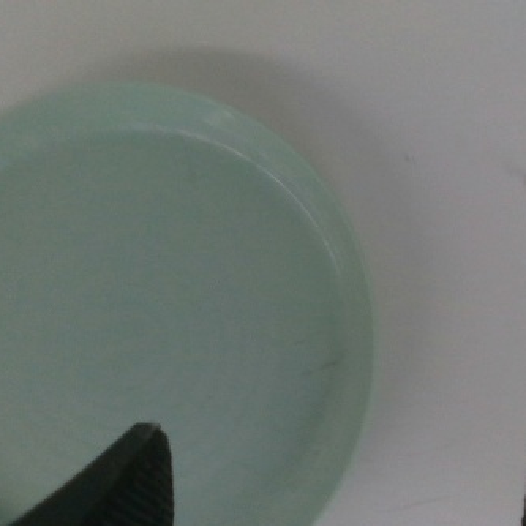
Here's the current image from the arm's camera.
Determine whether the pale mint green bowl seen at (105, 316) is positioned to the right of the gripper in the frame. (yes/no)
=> no
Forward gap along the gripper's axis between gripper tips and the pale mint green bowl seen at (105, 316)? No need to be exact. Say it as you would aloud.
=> one hundred thirty-four millimetres
